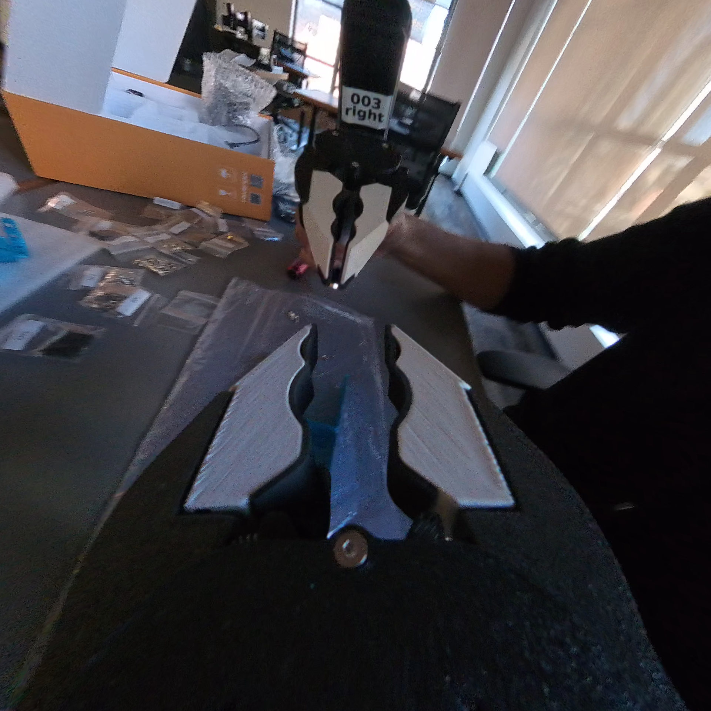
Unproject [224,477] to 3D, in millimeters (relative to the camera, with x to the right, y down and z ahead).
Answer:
(-30, 27, 67)

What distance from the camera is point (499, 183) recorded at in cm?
378.5

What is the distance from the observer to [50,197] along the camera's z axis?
0.353m

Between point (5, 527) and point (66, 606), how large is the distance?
6.71 inches

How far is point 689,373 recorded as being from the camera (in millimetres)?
261

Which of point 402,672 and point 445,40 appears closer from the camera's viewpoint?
point 402,672

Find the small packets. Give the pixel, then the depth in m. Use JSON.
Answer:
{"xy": [115, 296], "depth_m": 0.276}

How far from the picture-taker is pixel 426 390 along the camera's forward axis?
9.3 cm

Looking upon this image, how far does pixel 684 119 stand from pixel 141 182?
2873mm

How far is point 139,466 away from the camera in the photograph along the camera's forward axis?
0.188 m

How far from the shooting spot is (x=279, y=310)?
0.334 metres

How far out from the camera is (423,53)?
14.927 ft

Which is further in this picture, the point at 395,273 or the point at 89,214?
the point at 395,273

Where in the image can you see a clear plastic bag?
(269,346)

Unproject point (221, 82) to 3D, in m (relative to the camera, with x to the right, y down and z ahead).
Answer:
(-0.243, -0.493, 0.540)

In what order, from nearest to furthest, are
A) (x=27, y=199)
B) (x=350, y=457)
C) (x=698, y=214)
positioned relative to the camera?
(x=350, y=457) < (x=698, y=214) < (x=27, y=199)

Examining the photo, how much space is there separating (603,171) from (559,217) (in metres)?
0.400

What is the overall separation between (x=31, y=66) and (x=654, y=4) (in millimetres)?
3827

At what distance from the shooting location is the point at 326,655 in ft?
0.133
